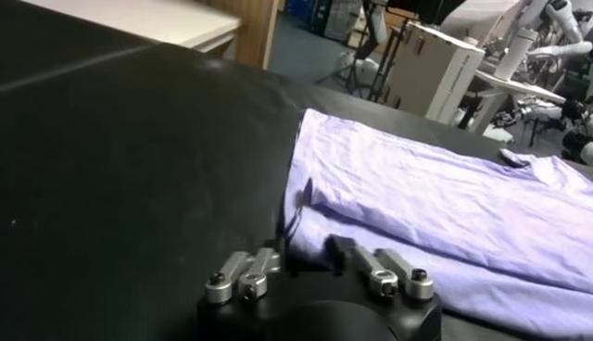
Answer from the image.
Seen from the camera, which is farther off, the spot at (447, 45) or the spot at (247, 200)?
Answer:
the spot at (447, 45)
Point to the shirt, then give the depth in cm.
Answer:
(445, 204), 33.4 centimeters
